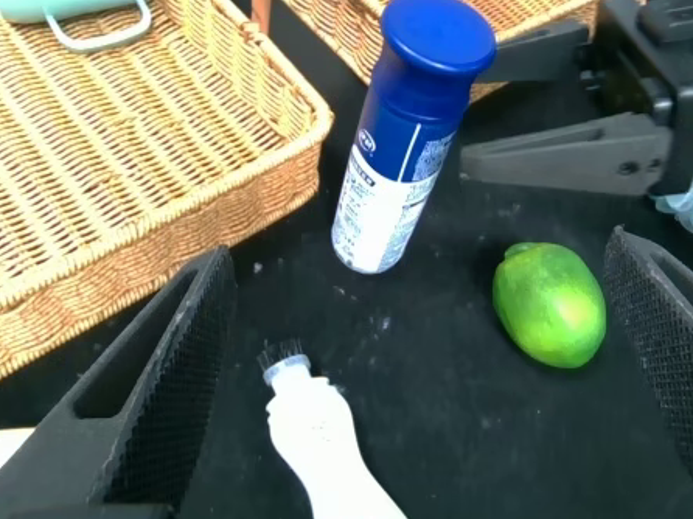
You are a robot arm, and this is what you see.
Calling sorted(objects, key=lambda o: o.y) on pixel coordinates with y pointing down, which is first, the bottle located at (438, 48) or the lime? the bottle
Would the camera flash's light be stronger by the time it reached the lime than at the bottle located at (438, 48)? no
If the robot must leave behind whichever item appears nearer the top of the photo, which of the bottle located at (438, 48) or the lime does it take? the lime
To wedge a folded napkin into the gap between the bottle located at (438, 48) and the lime, which side of the bottle located at (438, 48) should it go against, from the camera's view: left or right? right
Suppose the lime gets packed so it sits right over the bottle located at (438, 48). In the photo, does the lime move left or right? left
